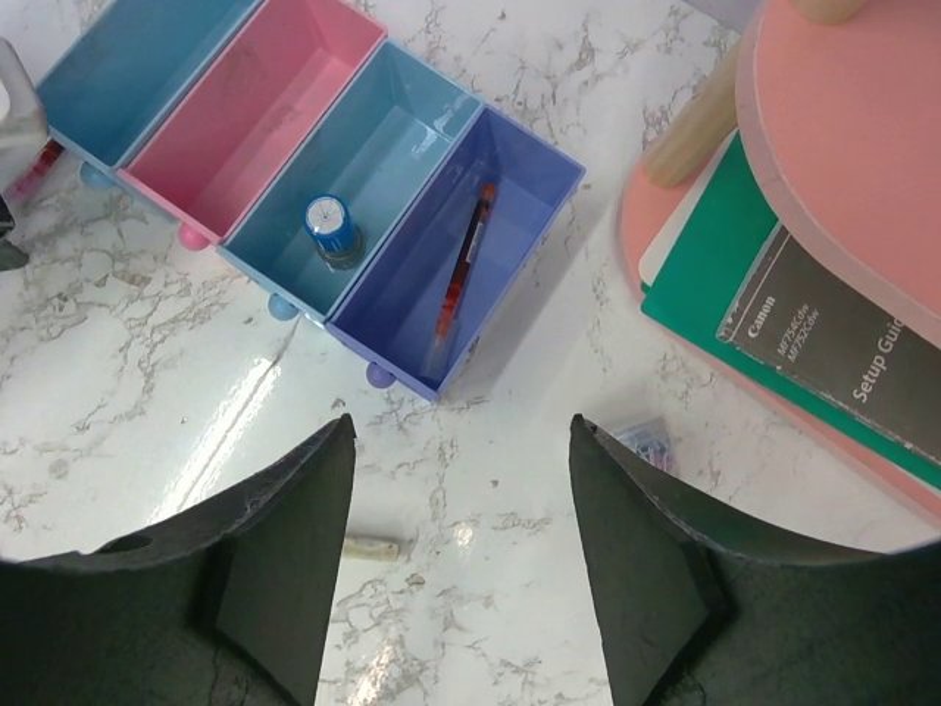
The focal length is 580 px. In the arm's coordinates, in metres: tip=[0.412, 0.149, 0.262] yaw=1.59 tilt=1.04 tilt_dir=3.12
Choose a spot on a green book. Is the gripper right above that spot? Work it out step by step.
Green book: pixel (727, 231)
Spot straight below the gripper: (441, 447)
Offset right in the picture ≈ 0.193 m
Offset up in the picture ≈ 0.142 m
Picture right, in the arm's axes = (cos(yaw), sin(yaw)) = (cos(1.59), sin(1.59)) = (-0.019, 1.000)
Picture up, in the arm's axes = (-sin(yaw), cos(yaw)) = (-1.000, -0.019)
Move = offset right × picture right + offset up × picture up = 0.193 × (-0.019, 1.000) + 0.142 × (-1.000, -0.019) = (-0.146, 0.190) m
New position = tip + move = (0.412, 0.149) + (-0.146, 0.190) = (0.266, 0.339) m
Length of the move = √((-0.146)² + 0.190²) = 0.240 m
Lined up (within 0.02 m)? 0.240 ≥ 0.02, so no
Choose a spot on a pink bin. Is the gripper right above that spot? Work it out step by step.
Pink bin: pixel (221, 147)
Spot straight below the gripper: (441, 447)
Offset right in the picture ≈ -0.150 m
Offset up in the picture ≈ 0.202 m
Picture right, in the arm's axes = (cos(yaw), sin(yaw)) = (cos(1.59), sin(1.59)) = (-0.019, 1.000)
Picture up, in the arm's axes = (-sin(yaw), cos(yaw)) = (-1.000, -0.019)
Move = offset right × picture right + offset up × picture up = -0.150 × (-0.019, 1.000) + 0.202 × (-1.000, -0.019) = (-0.199, -0.154) m
New position = tip + move = (0.412, 0.149) + (-0.199, -0.154) = (0.213, -0.005) m
Length of the move = √((-0.199)² + (-0.154)²) = 0.252 m
Lined up (within 0.02 m)? 0.252 ≥ 0.02, so no
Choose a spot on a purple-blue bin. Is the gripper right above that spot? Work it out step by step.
Purple-blue bin: pixel (387, 316)
Spot straight below the gripper: (441, 447)
Offset right in the picture ≈ -0.036 m
Offset up in the picture ≈ 0.089 m
Picture right, in the arm's axes = (cos(yaw), sin(yaw)) = (cos(1.59), sin(1.59)) = (-0.019, 1.000)
Picture up, in the arm's axes = (-sin(yaw), cos(yaw)) = (-1.000, -0.019)
Move = offset right × picture right + offset up × picture up = -0.036 × (-0.019, 1.000) + 0.089 × (-1.000, -0.019) = (-0.088, -0.038) m
New position = tip + move = (0.412, 0.149) + (-0.088, -0.038) = (0.324, 0.111) m
Length of the move = √((-0.088)² + (-0.038)²) = 0.096 m
Lined up (within 0.02 m)? 0.096 ≥ 0.02, so no
